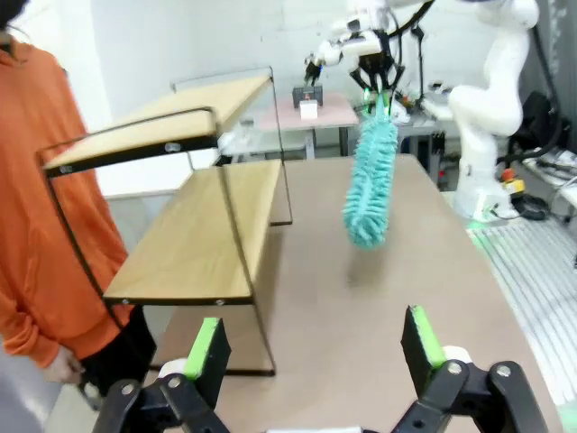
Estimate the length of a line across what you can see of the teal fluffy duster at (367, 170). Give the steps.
True size ≈ 6.9 cm
Edge pixels: (353, 169), (392, 174)
Apparent size = sqrt((392 - 353)^2 + (174 - 169)^2) = 39 px
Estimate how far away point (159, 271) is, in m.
0.393
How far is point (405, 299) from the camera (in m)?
0.515
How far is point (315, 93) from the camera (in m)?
2.077
